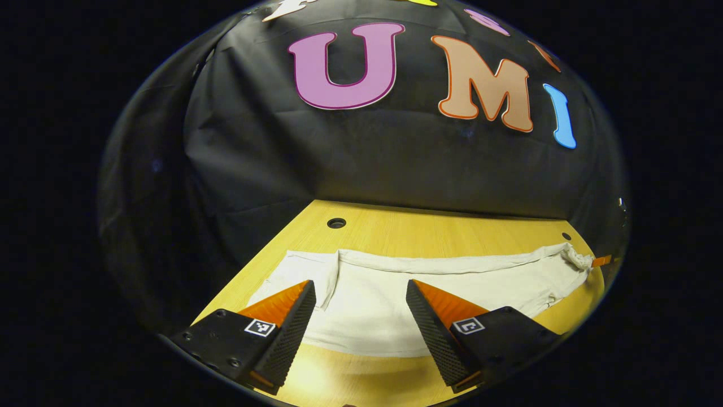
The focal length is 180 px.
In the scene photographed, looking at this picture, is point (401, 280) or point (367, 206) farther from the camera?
point (367, 206)

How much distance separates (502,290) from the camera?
9.67 inches

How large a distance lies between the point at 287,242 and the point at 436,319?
1.406ft

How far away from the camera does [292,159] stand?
0.522 metres

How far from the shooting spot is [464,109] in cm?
31.6

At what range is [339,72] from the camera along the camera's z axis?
1.074 ft

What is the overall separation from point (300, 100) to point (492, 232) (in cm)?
68.8

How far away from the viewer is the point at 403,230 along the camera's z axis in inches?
18.49

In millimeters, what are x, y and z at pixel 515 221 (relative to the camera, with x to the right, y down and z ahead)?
(524, 54, 447)

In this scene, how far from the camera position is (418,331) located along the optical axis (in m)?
0.208

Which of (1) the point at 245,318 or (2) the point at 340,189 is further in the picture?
(2) the point at 340,189

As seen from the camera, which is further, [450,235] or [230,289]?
[450,235]

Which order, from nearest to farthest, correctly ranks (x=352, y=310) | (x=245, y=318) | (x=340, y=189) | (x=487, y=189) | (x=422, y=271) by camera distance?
(x=245, y=318), (x=352, y=310), (x=422, y=271), (x=487, y=189), (x=340, y=189)

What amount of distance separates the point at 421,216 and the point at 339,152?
0.321 metres

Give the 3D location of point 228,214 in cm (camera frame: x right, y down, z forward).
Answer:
(-50.6, 3.1, 55.7)

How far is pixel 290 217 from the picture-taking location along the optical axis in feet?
2.058

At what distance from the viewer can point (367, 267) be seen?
344mm

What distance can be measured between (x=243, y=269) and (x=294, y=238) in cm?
16.8

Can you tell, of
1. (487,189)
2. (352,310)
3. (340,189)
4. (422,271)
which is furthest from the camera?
(340,189)

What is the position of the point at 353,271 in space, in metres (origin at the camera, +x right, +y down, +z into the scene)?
(-0.015, 0.143, 0.338)

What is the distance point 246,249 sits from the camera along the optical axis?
24.96 inches

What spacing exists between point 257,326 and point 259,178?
58.2 cm

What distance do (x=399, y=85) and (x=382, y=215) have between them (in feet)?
1.352
